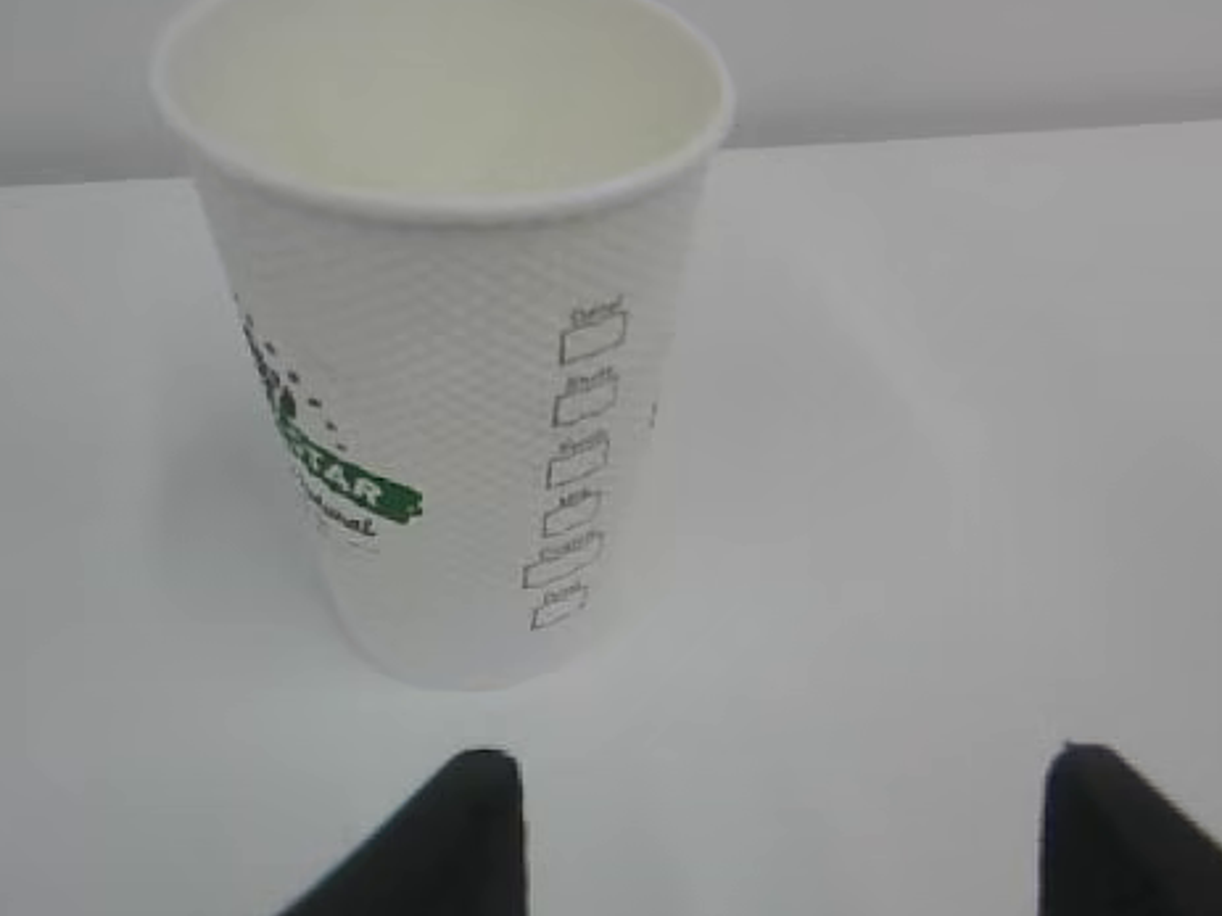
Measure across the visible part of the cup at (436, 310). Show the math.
True span ≈ 7.3 cm
Edges: (258, 374), (695, 217)
Span in pixels = √((695 − 258)² + (374 − 217)²) = 464 px
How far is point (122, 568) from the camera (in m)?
0.267
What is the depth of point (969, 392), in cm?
34.5
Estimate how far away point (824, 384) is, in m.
0.341
